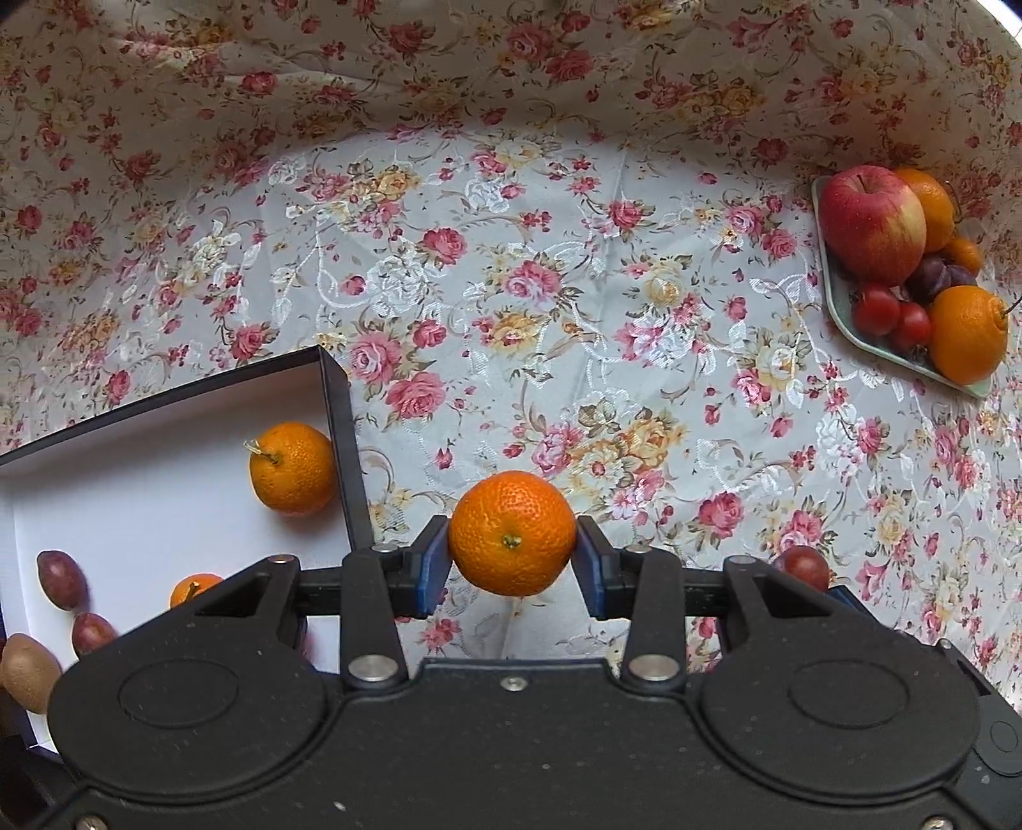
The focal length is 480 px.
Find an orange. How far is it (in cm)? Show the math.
Location: (512, 525)
Opposite edges: (456, 505), (567, 561)
Apparent span = √((567 − 456)² + (561 − 505)²) = 124 px
Real span ≈ 3.7 cm
Depth = focal length × real span / apparent span = 480 × 3.7 / 124 = 14.3 cm
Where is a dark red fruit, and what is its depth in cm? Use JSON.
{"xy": [874, 315], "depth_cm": 22.8}
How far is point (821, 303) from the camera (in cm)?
25.3
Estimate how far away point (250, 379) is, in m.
0.200
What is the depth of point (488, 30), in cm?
22.7
